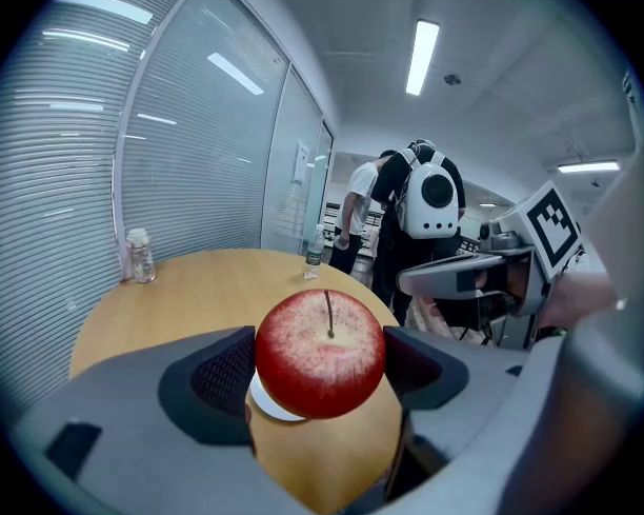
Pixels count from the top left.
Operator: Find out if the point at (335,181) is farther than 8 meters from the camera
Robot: no
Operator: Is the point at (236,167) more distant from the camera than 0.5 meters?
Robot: yes
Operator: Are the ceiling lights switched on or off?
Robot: The ceiling lights are switched on.
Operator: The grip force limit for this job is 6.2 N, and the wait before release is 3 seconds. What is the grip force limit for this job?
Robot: The grip force limit is 6.2 N.
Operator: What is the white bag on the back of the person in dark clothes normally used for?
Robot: Carrying belongings
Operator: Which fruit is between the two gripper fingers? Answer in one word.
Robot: Apple
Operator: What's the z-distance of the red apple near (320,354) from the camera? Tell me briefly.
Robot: The estimated depth of the red apple near (320,354) from the camera is 0.06 meters.
